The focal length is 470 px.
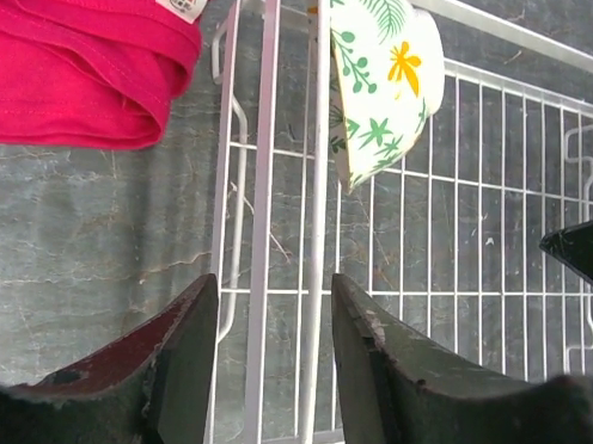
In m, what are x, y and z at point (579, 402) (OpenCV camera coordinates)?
(0.020, 0.013, 0.033)

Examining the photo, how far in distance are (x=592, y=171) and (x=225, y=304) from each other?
447mm

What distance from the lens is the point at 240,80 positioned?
0.32m

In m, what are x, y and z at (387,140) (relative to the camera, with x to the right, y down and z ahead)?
(0.042, -0.038, 0.217)

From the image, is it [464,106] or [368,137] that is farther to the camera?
[464,106]

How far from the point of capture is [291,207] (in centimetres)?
33.3

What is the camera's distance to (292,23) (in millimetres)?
344

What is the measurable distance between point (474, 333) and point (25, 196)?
36.3 centimetres

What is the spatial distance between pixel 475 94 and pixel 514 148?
69 millimetres

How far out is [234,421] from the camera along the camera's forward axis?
0.30 m

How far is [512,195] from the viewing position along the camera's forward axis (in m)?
0.45

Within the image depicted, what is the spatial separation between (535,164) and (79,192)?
0.42 meters

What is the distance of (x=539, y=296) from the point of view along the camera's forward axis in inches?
18.16

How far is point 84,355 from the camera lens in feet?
0.85

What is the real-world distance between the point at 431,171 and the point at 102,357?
35.8 centimetres

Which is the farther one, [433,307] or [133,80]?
[433,307]

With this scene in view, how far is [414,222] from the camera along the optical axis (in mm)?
389

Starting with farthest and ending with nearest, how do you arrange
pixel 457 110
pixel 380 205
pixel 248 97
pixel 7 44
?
pixel 457 110 > pixel 380 205 > pixel 248 97 > pixel 7 44

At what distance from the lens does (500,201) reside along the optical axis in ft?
1.46

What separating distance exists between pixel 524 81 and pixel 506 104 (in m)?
0.04

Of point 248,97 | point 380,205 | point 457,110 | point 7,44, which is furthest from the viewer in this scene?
point 457,110

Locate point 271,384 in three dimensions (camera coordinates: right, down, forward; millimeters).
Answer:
(-17, 110, 315)

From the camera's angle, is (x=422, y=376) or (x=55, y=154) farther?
(x=55, y=154)
